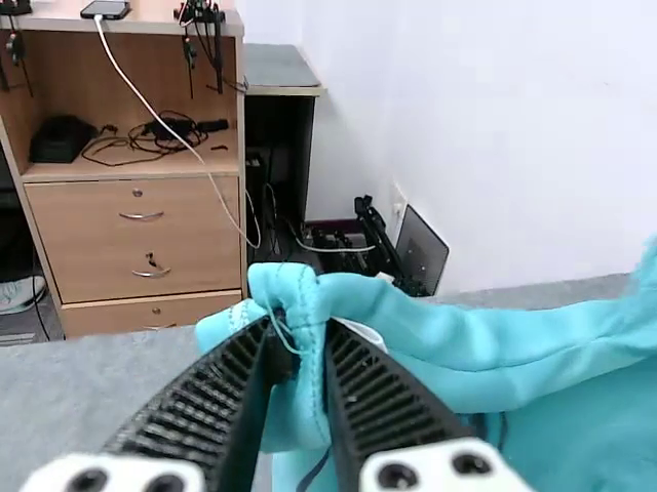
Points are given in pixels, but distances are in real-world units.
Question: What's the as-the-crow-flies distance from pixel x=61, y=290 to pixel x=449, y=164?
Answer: It comes to 1.02 m.

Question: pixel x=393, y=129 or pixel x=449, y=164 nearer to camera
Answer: Pixel x=449, y=164.

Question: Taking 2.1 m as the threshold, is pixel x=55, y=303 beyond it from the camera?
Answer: No

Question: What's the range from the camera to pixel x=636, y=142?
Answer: I'd say 0.68 m.

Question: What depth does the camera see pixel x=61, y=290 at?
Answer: The depth is 1.21 m.

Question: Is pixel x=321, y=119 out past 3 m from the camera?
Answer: No

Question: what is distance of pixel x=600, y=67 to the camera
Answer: 0.71 m from the camera.

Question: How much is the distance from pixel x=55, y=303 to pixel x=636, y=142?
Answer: roughly 1.30 m

